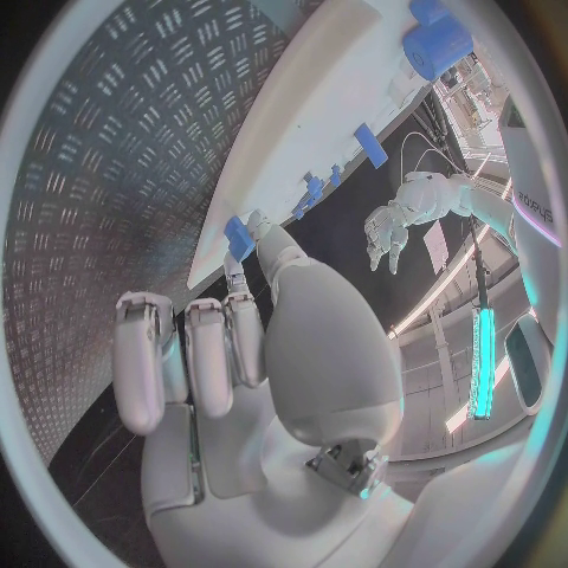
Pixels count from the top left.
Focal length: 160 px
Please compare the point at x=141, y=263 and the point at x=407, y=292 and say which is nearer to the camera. The point at x=141, y=263.
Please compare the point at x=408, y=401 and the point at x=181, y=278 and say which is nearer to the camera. The point at x=181, y=278.
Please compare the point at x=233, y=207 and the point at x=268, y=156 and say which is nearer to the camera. The point at x=268, y=156.
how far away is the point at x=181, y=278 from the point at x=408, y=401 313.0cm.
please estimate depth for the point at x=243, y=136 6.4cm.
